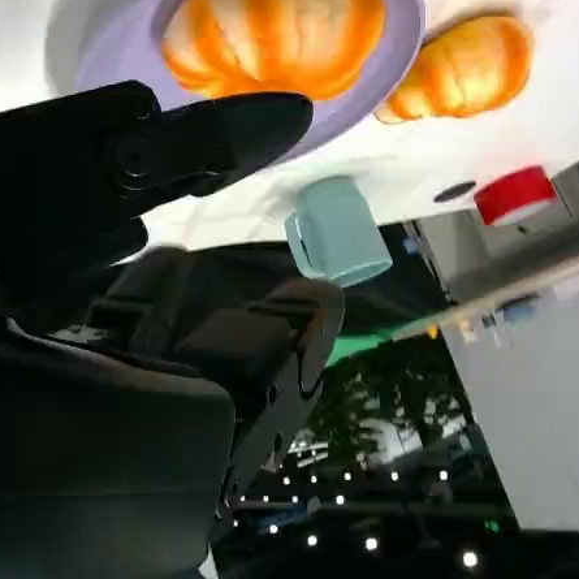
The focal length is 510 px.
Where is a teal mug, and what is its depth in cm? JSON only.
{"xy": [338, 229], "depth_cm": 48.5}
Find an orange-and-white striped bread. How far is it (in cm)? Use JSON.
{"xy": [277, 24], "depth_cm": 21.3}
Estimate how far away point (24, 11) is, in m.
0.215
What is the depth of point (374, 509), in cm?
465.5
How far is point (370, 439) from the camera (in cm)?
411.2
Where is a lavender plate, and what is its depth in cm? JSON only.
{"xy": [111, 44], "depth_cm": 22.9}
